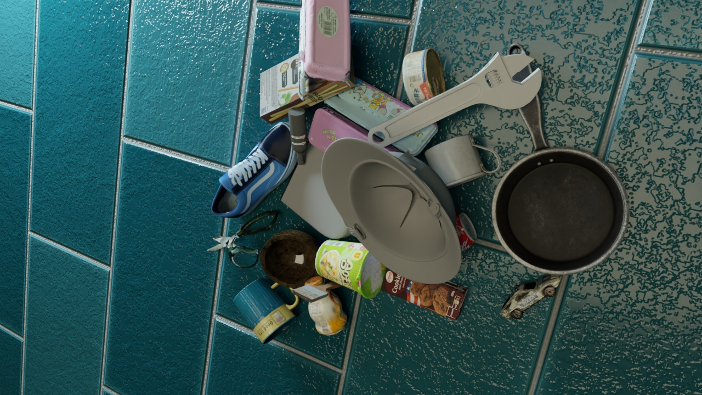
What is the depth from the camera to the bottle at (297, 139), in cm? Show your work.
Edges: (296, 107), (301, 164)
Physical size across the view ~ 10.4 cm
Size in pixels = sqrt((301 - 296)**2 + (164 - 107)**2) = 57 px
Focal length ~ 500 px
Depth = focal length * physical size / size in pixels = 500 * 10.4 / 57 = 91.2 cm
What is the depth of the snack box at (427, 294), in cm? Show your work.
Edges: (383, 280), (463, 304)
Physical size across the view ~ 14.5 cm
Size in pixels = sqrt((463 - 383)**2 + (304 - 280)**2) = 84 px
Depth = focal length * physical size / size in pixels = 500 * 14.5 / 84 = 86.3 cm
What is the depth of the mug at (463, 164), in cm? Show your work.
Edges: (433, 170), (492, 149)
Physical size across the view ~ 9.8 cm
Size in pixels = sqrt((492 - 433)**2 + (170 - 149)**2) = 63 px
Depth = focal length * physical size / size in pixels = 500 * 9.8 / 63 = 77.8 cm
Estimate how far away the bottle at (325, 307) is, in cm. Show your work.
Edges: (311, 278), (336, 333)
Physical size across the view ~ 11.5 cm
Size in pixels = sqrt((336 - 311)**2 + (333 - 278)**2) = 60 px
Depth = focal length * physical size / size in pixels = 500 * 11.5 / 60 = 95.8 cm
